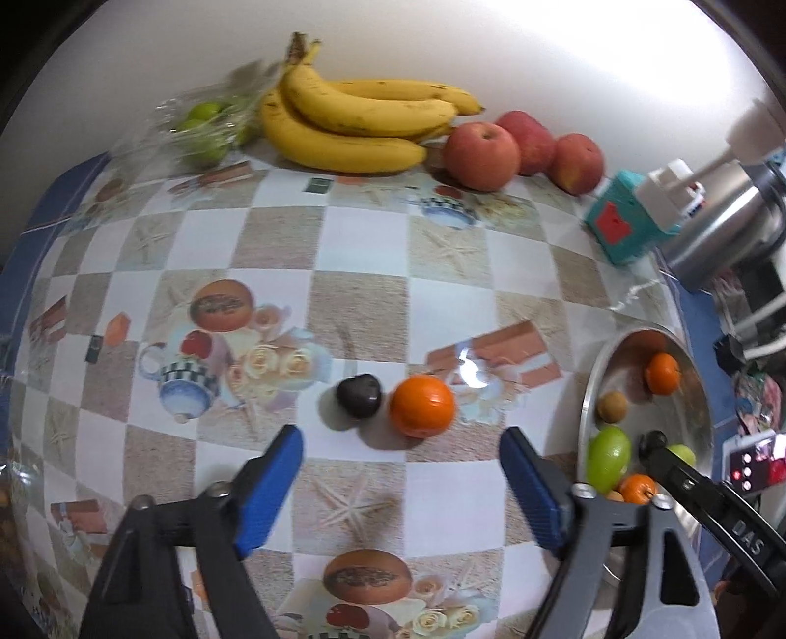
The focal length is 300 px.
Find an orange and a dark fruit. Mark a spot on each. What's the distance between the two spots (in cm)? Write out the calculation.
Orange: at (421, 409), depth ~ 15.3 cm
Dark fruit: at (358, 393), depth ~ 16.2 cm
Difference across the image ~ 3.4 cm
Depth difference = 16.2 - 15.3 = 0.9 cm
Distance = sqrt(difference across the image**2 + depth difference**2) = sqrt(3.4**2 + 0.9**2) = 3.5 cm
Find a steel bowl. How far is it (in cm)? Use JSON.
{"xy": [623, 376], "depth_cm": 21.5}
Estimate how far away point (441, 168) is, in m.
0.27
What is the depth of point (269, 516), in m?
0.07
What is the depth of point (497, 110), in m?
0.27
